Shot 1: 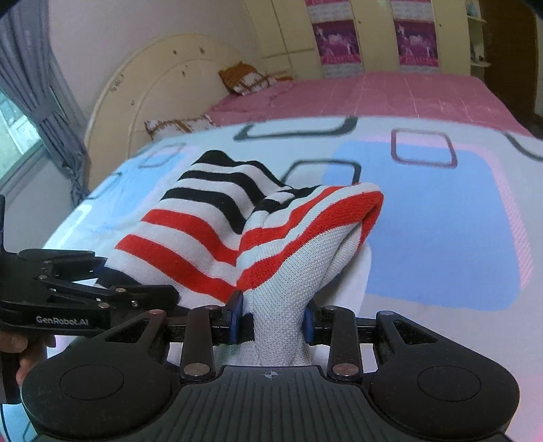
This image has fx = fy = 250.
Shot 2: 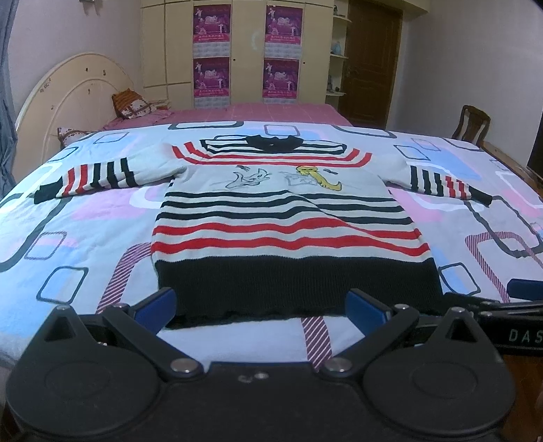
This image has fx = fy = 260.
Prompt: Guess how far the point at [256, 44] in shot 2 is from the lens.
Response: Approximately 2323 mm.

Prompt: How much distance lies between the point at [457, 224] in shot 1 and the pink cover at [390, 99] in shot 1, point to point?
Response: Approximately 1130 mm.

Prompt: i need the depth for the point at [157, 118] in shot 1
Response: Approximately 1170 mm.

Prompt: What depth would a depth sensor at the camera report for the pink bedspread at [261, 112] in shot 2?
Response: Approximately 1929 mm.

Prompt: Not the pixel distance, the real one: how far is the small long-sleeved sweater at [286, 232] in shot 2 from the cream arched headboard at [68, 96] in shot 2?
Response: Approximately 1613 mm.

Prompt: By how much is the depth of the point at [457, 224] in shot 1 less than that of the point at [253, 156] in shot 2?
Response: 387 mm.

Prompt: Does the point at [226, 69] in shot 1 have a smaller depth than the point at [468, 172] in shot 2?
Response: No.

